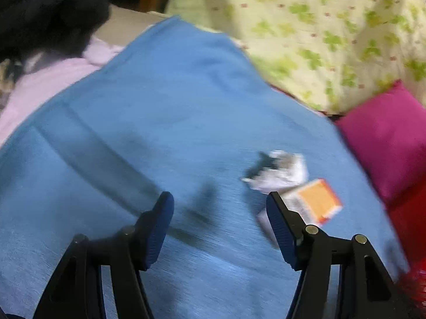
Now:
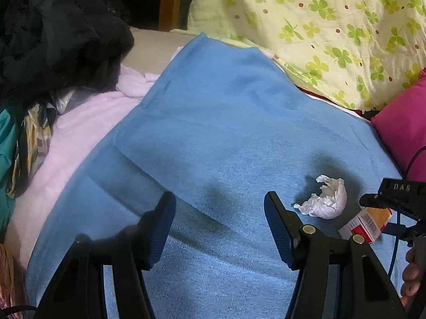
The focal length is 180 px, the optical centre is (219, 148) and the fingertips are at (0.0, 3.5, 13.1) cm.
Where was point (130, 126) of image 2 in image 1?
[86, 87]
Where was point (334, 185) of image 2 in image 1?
[290, 160]
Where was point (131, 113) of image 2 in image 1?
[89, 76]
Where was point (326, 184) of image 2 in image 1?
[280, 159]
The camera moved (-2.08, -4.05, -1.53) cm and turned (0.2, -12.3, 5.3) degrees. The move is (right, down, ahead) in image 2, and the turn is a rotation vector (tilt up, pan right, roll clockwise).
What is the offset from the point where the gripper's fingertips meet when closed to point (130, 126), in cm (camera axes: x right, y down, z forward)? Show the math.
Same point in image 1: (86, 87)
Lens distortion: too large to triangulate
Depth by eye ≈ 26.1 cm
Right of the camera ≈ -14.2 cm
Down from the camera ≈ -3.5 cm
Offset = (right, down, depth) - fingertips = (-14.2, -3.5, 26.1) - (0.0, 3.5, 13.1) = (-14.2, -7.0, 13.0) cm
Is that point where the fingertips would close? no
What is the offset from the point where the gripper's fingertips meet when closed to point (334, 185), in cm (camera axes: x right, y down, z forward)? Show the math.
Same point in image 1: (290, 160)
Lens distortion: too large to triangulate
Depth by eye ≈ 18.8 cm
Right of the camera ≈ 14.4 cm
Down from the camera ≈ 4.6 cm
Offset = (right, down, depth) - fingertips = (14.4, 4.6, 18.8) - (0.0, 3.5, 13.1) = (14.4, 1.1, 5.7) cm
Is that point where the fingertips would close? no
